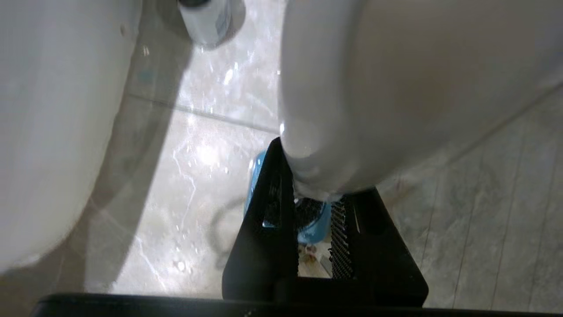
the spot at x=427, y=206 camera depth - 53.6 cm.
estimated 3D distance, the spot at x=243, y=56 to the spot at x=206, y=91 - 9.2 cm.
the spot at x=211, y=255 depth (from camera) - 49.6 cm.
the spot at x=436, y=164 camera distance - 53.9 cm.
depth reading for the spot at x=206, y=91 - 50.4 cm.
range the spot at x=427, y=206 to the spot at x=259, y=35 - 44.5 cm.
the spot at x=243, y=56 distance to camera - 51.6 cm.
